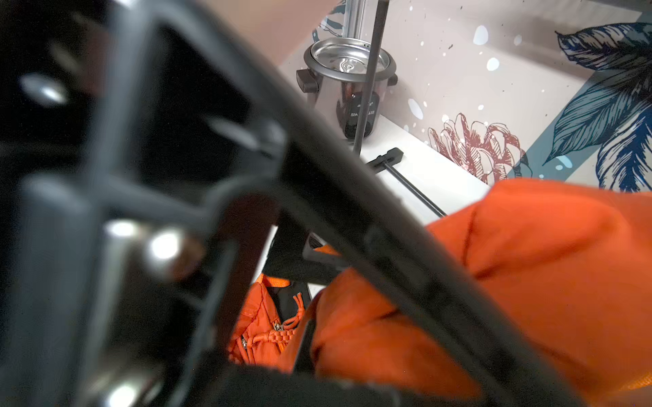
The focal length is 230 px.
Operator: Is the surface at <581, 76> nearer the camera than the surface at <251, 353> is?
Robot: Nope
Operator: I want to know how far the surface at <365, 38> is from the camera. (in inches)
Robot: About 27.3 inches
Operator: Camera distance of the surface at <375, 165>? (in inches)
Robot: About 21.1 inches
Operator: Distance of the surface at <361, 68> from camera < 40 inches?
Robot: Yep
